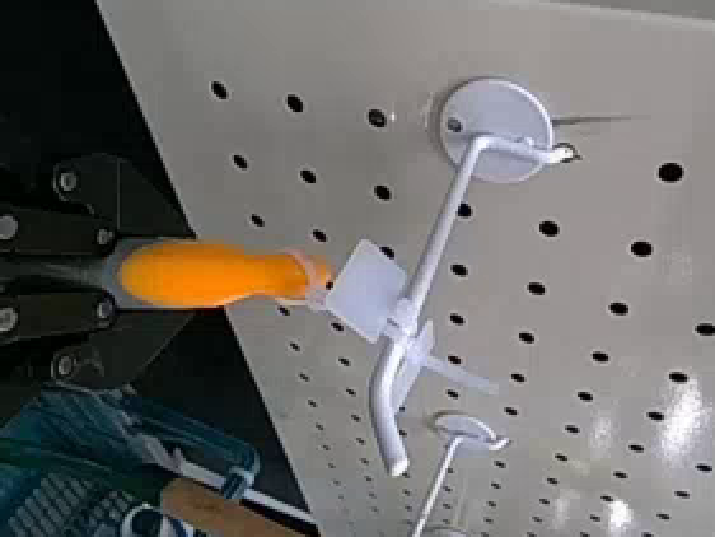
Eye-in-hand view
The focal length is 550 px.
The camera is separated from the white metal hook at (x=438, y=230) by 13 cm.
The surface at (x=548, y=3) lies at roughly 13 cm from the camera.
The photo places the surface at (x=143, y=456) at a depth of 52 cm.
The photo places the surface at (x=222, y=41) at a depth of 18 cm.
